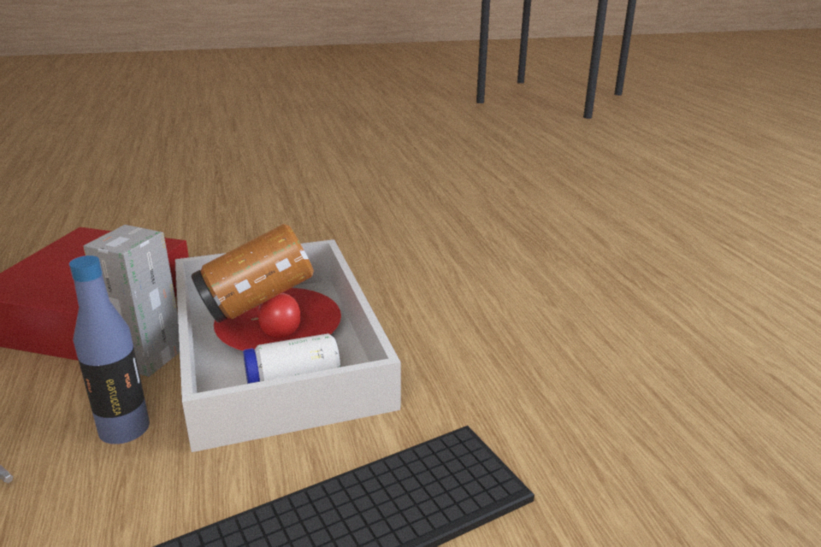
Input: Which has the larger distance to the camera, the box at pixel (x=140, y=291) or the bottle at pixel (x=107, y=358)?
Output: box
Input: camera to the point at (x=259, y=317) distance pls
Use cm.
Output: 98.6
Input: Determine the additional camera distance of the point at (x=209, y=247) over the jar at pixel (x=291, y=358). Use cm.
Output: 42.8
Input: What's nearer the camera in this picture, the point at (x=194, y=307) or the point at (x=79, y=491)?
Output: point at (x=79, y=491)
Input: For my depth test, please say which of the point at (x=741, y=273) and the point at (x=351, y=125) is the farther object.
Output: point at (x=351, y=125)
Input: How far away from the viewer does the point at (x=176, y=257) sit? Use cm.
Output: 111.5
